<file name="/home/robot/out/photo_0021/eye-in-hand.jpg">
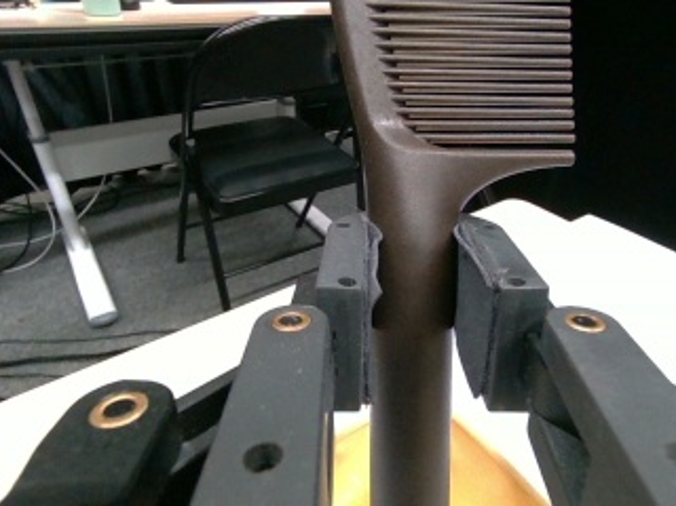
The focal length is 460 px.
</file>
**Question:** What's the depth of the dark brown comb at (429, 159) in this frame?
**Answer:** 9.7 centimetres

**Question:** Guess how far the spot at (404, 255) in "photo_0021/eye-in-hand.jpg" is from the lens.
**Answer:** 9.9 centimetres

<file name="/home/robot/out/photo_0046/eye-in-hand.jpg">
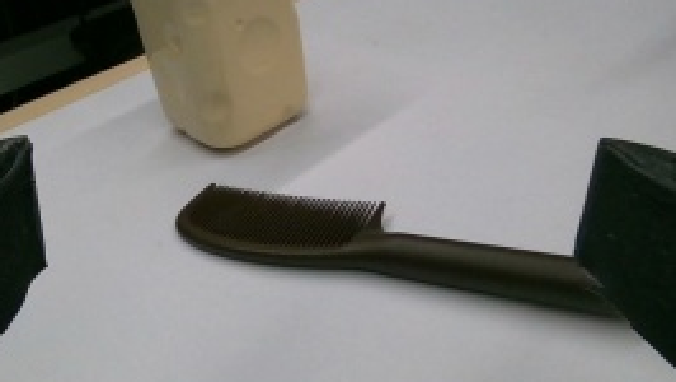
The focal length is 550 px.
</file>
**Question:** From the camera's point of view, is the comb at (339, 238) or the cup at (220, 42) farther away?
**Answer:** the cup

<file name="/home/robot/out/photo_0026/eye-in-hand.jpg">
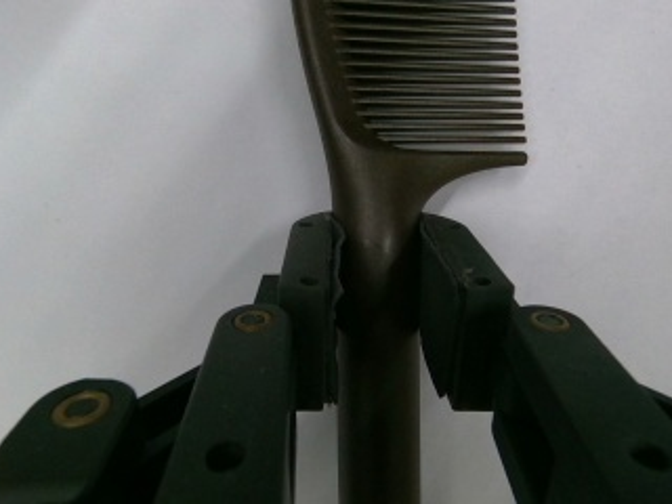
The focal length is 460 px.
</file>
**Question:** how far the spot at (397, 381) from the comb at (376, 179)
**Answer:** 4.0 centimetres

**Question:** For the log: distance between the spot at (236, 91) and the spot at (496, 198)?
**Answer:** 6.8 centimetres

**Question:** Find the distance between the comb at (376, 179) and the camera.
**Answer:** 8.8 centimetres

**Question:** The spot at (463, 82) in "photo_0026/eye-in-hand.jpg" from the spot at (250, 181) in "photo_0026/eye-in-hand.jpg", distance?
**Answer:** 5.3 centimetres

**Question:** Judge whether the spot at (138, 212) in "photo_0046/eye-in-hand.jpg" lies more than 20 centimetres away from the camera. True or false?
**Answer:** true

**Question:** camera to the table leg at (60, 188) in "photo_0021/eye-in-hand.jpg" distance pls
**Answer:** 136.9 centimetres

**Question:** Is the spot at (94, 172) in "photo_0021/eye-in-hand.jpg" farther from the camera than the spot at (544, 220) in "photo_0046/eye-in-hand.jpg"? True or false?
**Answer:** true

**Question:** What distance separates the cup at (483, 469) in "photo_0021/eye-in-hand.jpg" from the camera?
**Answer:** 15.9 centimetres

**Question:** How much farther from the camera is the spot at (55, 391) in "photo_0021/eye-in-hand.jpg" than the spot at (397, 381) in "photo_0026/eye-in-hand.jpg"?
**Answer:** 24.5 centimetres

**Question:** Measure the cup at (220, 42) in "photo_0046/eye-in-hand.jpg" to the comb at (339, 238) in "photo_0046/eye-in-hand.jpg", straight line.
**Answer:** 13.1 centimetres

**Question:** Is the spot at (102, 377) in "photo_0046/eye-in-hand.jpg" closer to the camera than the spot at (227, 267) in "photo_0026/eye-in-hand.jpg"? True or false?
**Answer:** false

